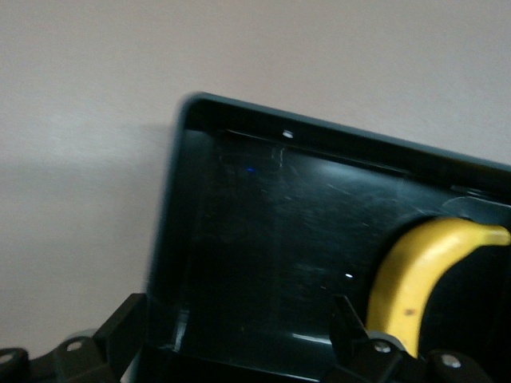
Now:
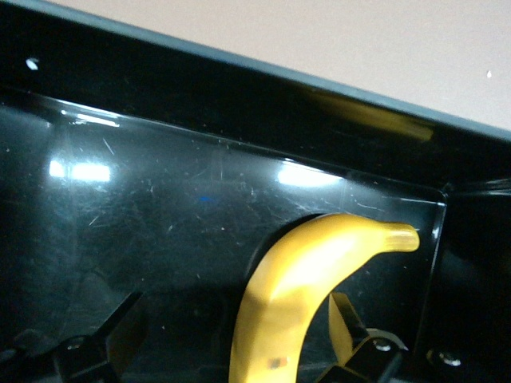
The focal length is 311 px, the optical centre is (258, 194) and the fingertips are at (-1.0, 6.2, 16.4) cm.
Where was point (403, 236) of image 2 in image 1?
[498, 234]
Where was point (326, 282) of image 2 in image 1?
[444, 263]
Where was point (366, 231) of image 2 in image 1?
[472, 231]
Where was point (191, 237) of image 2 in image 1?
[344, 229]
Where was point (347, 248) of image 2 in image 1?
[459, 242]
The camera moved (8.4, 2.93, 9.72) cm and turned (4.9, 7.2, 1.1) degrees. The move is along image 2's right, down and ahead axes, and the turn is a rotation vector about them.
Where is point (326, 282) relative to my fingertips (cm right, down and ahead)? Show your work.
Same point in image 1: (444, 263)
Lens distortion: small
Corrected for the turn = (444, 263) rotated by (-4.9, -7.2, -1.1) degrees = (399, 283)
Disparity in x = 399 − 326 = 73 px
Pixels from centre = 399 − 258 = 141 px
Depth = (focal length × move right − pixels from centre × move ahead) / disparity = (311 × 8.4 − 141 × 9.72) / 73 = (2612.4 − 1370.52) / 73 = 1241.88 / 73 = 17.0 cm
Right of the camera = (x − centre x) × depth / focal length = (326 − 258) × 17.0 / 311 = 3.7 cm
Down from the camera = (y − centre y) × depth / focal length = (282 − 194) × 17.0 / 311 = 4.8 cm
From the fingertips = (right, down, depth) − fingertips = (3.7, 4.8, 17.0) − (-1.0, 6.2, 16.4) = (4.7, -1.4, 0.6) cm
Is that point where the fingertips would close? maybe
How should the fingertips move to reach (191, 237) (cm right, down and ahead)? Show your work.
Same point in image 1: (344, 229)
Lens distortion: small
Corrected for the turn = (344, 229) rotated by (-4.9, -7.2, -1.1) degrees = (305, 254)
Disparity in x = 305 − 191 = 114 px
Pixels from centre = 305 − 258 = 47 px
Depth = (focal length × move right − pixels from centre × move ahead) / disparity = (311 × 8.4 − 47 × 9.72) / 114 = (2612.4 − 456.84) / 114 = 2155.56 / 114 = 18.9 cm
Right of the camera = (x − centre x) × depth / focal length = (191 − 258) × 18.9 / 311 = -4.1 cm
Down from the camera = (y − centre y) × depth / focal length = (237 − 194) × 18.9 / 311 = 2.6 cm
From the fingertips = (right, down, depth) − fingertips = (-4.1, 2.6, 18.9) − (-1.0, 6.2, 16.4) = (-3.1, -3.6, 2.5) cm
Is that point where the fingertips would close? no
